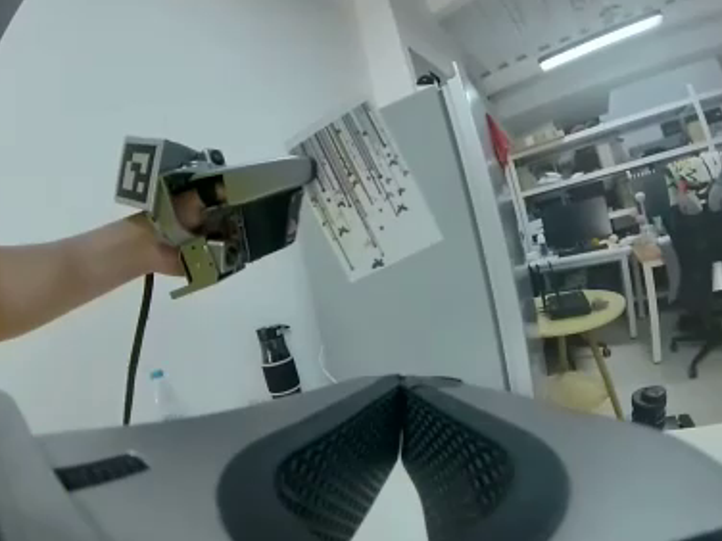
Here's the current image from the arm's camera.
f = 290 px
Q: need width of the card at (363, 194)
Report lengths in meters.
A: 0.087 meters
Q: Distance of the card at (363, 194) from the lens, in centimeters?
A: 23.7 centimeters
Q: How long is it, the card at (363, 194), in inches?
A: 5.1 inches
